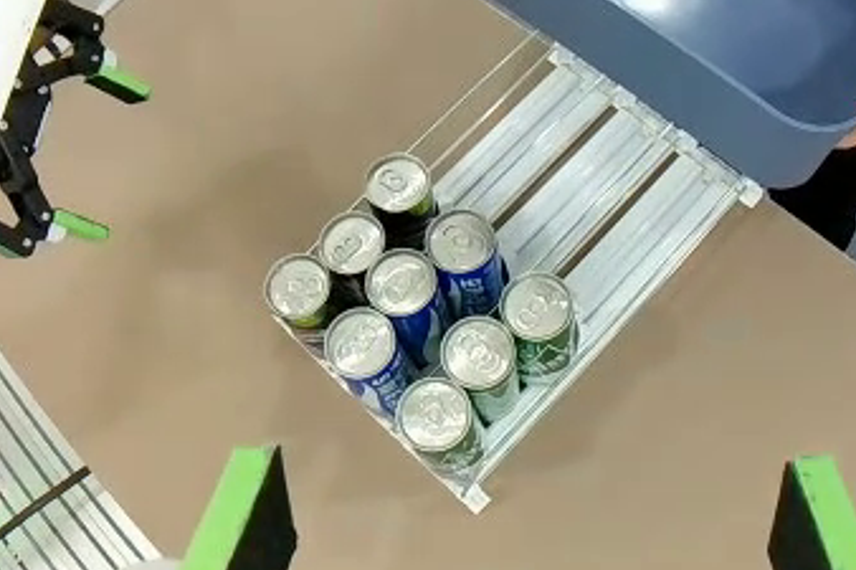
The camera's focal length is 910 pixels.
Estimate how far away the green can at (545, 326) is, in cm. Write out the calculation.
Physical size ≈ 4.4 cm
Edge pixels: (515, 335), (576, 317)
Size in pixels = √((576 - 515)² + (335 - 317)²) = 64 px
Depth = focal length × physical size / size in pixels = 910 × 4.4 / 64 = 62.6 cm
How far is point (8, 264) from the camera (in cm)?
83.1
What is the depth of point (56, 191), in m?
0.863
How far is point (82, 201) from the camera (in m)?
0.856
